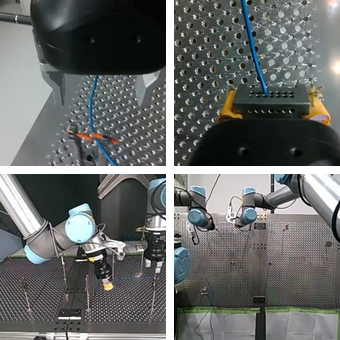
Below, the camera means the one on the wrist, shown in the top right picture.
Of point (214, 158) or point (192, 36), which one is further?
point (192, 36)

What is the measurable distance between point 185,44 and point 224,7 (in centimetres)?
7.3

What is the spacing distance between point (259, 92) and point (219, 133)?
4.6 centimetres

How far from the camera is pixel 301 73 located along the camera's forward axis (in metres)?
0.291

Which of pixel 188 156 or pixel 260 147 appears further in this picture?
pixel 188 156

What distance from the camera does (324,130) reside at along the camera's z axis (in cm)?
8.2

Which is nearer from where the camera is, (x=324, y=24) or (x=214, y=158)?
(x=214, y=158)

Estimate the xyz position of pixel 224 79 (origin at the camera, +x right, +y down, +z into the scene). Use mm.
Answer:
(-45, -5, 300)

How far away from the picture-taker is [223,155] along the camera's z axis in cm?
7.3

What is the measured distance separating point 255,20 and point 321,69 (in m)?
0.113

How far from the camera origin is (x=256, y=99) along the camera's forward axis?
117 mm

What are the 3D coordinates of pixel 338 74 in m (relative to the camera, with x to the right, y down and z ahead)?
(0.115, -0.011, 0.289)

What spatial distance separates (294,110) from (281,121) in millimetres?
29

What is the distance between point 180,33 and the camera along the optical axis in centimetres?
29.2

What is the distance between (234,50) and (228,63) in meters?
0.019

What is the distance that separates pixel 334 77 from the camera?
11.39 inches

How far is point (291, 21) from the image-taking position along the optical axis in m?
0.280

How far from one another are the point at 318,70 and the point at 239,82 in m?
0.112

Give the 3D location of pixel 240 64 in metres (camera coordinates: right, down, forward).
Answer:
(-0.023, -0.026, 0.296)

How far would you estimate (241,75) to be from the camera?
11.76 inches

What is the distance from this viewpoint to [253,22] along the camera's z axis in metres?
0.285
